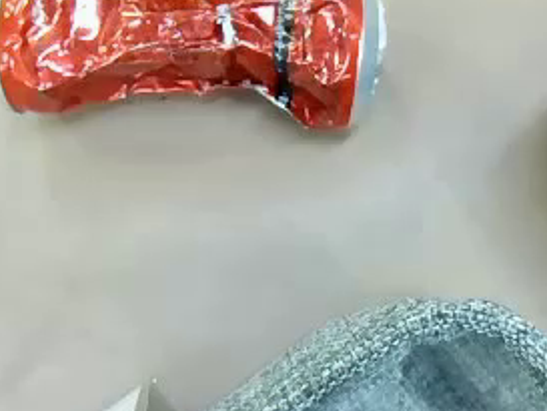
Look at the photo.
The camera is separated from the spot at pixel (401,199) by 254 millimetres.
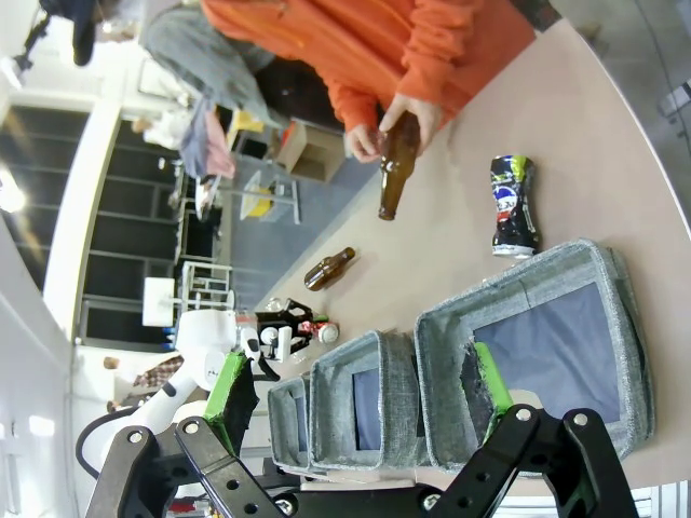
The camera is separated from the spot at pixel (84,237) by 4590 millimetres.
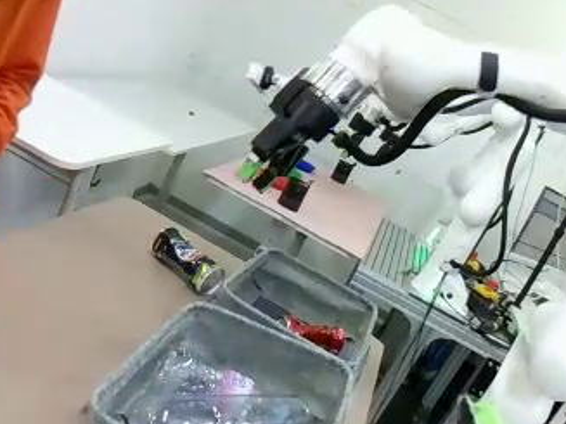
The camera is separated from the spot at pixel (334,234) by 2159 millimetres.
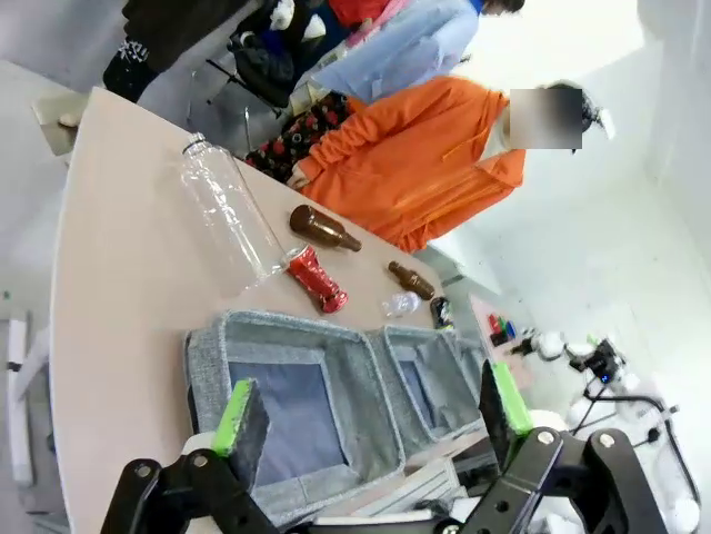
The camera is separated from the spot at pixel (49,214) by 1001 millimetres.
